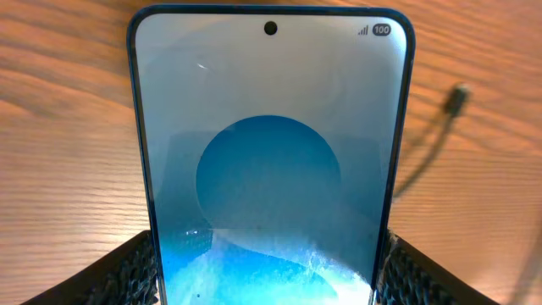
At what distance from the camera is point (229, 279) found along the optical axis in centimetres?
9.1

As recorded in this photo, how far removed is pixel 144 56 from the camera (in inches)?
2.75

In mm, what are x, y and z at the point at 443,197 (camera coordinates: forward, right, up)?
(247, 154, -41)

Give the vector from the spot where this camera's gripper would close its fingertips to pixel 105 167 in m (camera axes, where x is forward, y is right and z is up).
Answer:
(0.063, -0.096, 0.025)

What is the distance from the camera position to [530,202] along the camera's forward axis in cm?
28.9

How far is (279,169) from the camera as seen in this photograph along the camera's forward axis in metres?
0.080

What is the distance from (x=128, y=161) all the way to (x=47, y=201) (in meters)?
0.048

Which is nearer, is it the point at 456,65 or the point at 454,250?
the point at 456,65

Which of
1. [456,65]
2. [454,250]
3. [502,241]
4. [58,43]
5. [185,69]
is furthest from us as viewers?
[502,241]

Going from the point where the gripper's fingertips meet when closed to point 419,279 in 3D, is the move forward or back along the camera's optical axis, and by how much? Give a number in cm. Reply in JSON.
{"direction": "back", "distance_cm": 1.9}

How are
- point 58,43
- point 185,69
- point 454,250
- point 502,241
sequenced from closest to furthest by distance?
point 185,69 < point 58,43 < point 454,250 < point 502,241

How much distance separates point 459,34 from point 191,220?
24.8 centimetres

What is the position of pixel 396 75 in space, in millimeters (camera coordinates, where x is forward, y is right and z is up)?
(72, 32, 20)

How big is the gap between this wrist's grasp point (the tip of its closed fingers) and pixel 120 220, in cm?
11.6

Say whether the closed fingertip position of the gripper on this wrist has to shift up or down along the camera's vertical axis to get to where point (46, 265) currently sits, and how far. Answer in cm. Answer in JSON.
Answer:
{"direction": "down", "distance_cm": 3.2}

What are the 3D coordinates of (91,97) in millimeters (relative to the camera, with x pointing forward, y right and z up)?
(150, -99, 30)

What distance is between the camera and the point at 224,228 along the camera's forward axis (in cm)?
8.5

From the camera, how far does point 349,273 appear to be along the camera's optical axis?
9.1 cm

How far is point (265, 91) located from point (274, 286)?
64mm

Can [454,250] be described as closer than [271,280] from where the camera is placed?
No

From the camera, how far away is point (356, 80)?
7.2cm

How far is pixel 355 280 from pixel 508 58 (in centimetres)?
26.5

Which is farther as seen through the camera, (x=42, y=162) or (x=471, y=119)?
(x=471, y=119)

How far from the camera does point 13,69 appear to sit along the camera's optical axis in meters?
0.137

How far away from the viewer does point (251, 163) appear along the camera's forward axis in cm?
7.9

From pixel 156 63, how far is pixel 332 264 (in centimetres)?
8.0

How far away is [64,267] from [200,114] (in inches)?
6.16
